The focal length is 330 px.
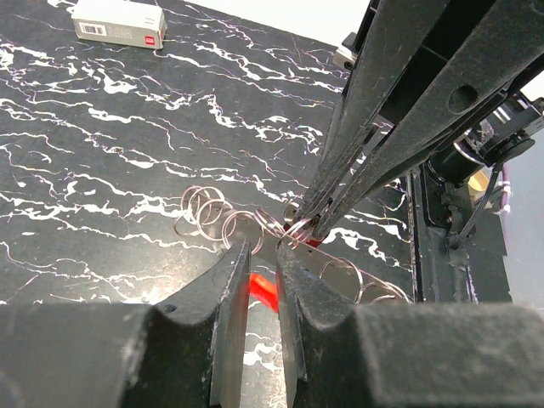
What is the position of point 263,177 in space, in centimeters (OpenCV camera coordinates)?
(-0.2, -3.6, 41.3)

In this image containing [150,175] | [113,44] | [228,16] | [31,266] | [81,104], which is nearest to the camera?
[31,266]

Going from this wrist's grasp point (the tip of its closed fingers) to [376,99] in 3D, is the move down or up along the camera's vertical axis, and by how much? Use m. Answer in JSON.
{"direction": "up", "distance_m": 0.059}

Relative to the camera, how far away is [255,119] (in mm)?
459

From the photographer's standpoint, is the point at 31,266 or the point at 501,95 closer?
the point at 501,95

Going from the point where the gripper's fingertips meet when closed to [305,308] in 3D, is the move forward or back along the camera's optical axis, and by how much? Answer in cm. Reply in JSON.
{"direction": "back", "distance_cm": 7.7}

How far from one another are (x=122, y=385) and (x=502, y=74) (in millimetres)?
128

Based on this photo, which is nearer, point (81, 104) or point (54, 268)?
point (54, 268)

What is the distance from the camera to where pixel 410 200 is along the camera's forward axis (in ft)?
1.456

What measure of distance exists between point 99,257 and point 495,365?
349 millimetres

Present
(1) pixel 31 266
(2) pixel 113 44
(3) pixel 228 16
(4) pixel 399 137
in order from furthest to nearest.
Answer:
(3) pixel 228 16 > (2) pixel 113 44 > (1) pixel 31 266 > (4) pixel 399 137

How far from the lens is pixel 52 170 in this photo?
35.9cm

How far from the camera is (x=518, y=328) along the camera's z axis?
32mm

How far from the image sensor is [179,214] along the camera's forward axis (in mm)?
365

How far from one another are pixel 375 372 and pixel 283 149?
423 mm

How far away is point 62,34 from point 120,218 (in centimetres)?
31.0

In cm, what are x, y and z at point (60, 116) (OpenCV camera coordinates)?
(-24.6, -10.8, 39.6)

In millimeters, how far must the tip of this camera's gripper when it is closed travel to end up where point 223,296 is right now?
66

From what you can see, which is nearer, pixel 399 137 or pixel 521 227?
pixel 399 137

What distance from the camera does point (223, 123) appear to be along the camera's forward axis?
443 millimetres

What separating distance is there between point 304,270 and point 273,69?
0.476 meters

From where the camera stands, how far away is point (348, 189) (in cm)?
13.8

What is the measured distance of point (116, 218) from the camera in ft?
1.140

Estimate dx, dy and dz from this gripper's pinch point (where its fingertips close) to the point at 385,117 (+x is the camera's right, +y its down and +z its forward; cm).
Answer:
(6.2, -6.3, 1.8)

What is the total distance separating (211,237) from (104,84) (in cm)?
25.8

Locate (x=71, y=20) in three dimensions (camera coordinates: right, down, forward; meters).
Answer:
(-0.283, -0.271, 0.480)

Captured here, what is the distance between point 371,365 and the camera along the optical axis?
0.030 m
